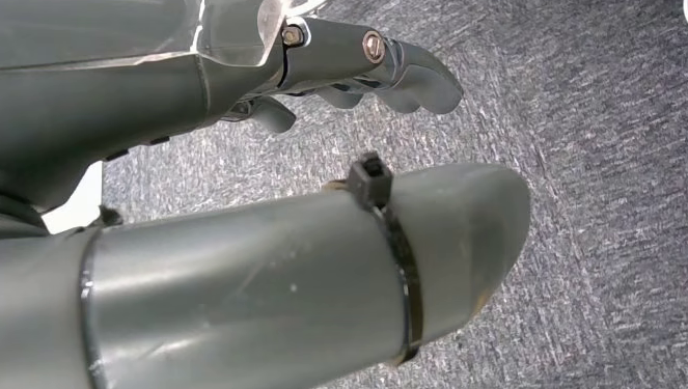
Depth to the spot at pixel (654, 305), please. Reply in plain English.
In this image, the depth of the spot at pixel (654, 305) is roughly 504 millimetres.
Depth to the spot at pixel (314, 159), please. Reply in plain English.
In this image, the depth of the spot at pixel (314, 159) is roughly 840 millimetres.
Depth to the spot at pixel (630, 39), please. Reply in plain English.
In this image, the depth of the spot at pixel (630, 39) is roughly 589 millimetres.
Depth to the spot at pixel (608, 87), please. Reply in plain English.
In this image, the depth of the spot at pixel (608, 87) is roughly 589 millimetres.
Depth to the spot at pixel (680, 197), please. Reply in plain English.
In this image, the depth of the spot at pixel (680, 197) is roughly 516 millimetres.
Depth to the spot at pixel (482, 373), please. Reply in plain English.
In this image, the depth of the spot at pixel (482, 373) is roughly 584 millimetres.
